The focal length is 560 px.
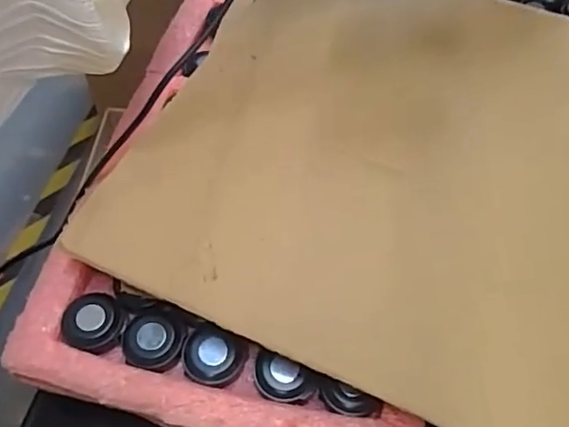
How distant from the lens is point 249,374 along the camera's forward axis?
0.27m

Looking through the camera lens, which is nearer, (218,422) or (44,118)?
(218,422)

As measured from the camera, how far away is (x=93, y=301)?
0.910ft

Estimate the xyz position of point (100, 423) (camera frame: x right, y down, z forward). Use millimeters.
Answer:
(-96, 109, 291)

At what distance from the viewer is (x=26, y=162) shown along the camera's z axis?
130.1 cm

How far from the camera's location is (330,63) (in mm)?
335

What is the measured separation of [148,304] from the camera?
280 millimetres

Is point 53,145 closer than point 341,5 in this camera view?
No

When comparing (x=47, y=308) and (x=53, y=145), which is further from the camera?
(x=53, y=145)

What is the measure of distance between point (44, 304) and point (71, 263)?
0.081 feet

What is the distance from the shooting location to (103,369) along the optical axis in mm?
259

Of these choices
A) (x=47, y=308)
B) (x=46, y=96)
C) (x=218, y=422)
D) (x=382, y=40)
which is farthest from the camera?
(x=46, y=96)

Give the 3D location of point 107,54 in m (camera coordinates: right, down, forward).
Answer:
(-0.083, -0.074, 0.261)

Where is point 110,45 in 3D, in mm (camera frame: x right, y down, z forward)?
(-79, -76, 253)

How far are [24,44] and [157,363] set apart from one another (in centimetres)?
15.5

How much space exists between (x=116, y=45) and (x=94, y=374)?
15.1cm

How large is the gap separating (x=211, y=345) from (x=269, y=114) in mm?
134

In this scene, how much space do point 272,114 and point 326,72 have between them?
43 mm

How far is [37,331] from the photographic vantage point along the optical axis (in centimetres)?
26.9

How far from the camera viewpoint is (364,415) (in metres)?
0.25

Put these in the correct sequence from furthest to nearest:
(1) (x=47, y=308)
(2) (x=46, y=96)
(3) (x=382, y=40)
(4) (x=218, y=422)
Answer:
1. (2) (x=46, y=96)
2. (3) (x=382, y=40)
3. (1) (x=47, y=308)
4. (4) (x=218, y=422)

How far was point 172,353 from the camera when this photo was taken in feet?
0.88

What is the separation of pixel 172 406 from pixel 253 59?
0.21 meters
